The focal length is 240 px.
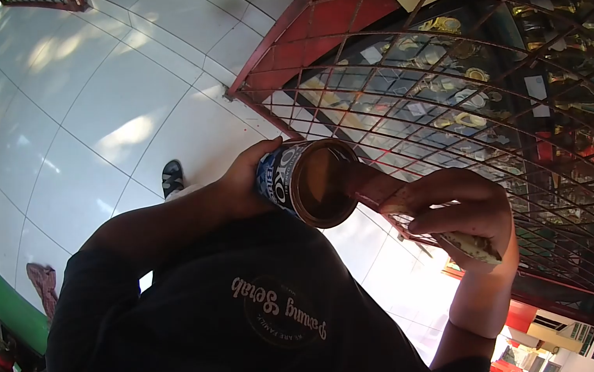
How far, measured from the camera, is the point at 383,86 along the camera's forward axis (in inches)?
42.64

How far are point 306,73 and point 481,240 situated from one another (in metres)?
1.068

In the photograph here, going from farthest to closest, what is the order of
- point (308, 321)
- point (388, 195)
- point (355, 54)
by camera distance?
point (355, 54) > point (388, 195) > point (308, 321)

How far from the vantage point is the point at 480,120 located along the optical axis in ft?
2.204

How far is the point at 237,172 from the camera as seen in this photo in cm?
32.0

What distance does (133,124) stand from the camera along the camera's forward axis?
1007 mm

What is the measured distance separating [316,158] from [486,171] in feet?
3.372

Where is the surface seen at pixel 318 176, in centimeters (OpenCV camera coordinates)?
(2.8, -1.2, 31.6)

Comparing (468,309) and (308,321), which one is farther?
(468,309)

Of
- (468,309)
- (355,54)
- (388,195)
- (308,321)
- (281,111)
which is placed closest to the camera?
(308,321)

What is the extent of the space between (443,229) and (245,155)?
25.5 centimetres

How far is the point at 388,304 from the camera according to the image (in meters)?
1.992

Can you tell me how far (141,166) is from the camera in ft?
3.516

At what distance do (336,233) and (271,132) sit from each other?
939 millimetres

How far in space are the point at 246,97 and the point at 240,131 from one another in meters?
0.195

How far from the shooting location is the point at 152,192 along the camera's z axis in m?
1.085

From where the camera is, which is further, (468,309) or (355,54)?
(355,54)

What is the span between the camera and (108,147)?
3.027 feet

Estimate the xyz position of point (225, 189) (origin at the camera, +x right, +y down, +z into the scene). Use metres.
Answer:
(-0.097, 0.004, 0.317)

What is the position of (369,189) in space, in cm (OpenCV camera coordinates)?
(7.0, 0.3, 22.8)

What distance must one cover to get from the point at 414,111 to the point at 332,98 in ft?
1.765

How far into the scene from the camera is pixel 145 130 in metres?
1.078

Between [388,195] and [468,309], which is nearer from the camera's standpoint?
[388,195]
